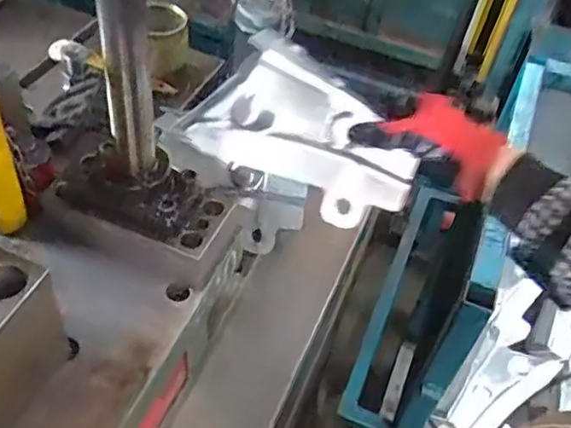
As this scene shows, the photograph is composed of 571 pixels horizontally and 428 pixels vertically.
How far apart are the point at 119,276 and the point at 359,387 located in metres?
0.727

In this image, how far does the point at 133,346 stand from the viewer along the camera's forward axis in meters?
0.473

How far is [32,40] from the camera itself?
0.991 metres

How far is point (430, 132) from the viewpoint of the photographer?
0.527 m

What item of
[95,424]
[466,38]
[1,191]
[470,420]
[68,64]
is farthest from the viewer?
[470,420]

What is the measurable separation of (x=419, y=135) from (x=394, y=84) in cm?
136.2

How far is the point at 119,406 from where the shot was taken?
442 millimetres

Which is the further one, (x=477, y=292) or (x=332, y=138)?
(x=477, y=292)

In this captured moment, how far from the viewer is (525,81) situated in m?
1.161

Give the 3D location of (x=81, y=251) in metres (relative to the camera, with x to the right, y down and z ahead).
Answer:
(-0.174, 0.032, 0.525)

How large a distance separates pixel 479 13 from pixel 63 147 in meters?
0.583

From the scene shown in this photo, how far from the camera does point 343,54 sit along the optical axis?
1.832 meters

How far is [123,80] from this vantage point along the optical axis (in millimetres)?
423

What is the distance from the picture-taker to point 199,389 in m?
0.608

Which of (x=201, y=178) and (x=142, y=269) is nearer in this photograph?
(x=142, y=269)

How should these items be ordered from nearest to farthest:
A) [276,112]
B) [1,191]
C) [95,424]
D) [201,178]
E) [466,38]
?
[95,424]
[1,191]
[276,112]
[201,178]
[466,38]

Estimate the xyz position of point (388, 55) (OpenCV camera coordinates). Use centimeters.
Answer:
(28.8, -44.3, 174.9)

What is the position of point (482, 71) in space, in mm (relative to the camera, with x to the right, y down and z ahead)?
(300, -218, 960)

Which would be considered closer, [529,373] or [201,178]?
[201,178]

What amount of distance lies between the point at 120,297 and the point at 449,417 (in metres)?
0.720

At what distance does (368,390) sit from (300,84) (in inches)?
54.44

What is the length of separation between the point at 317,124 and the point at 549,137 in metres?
0.877

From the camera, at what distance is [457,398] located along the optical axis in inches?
41.12
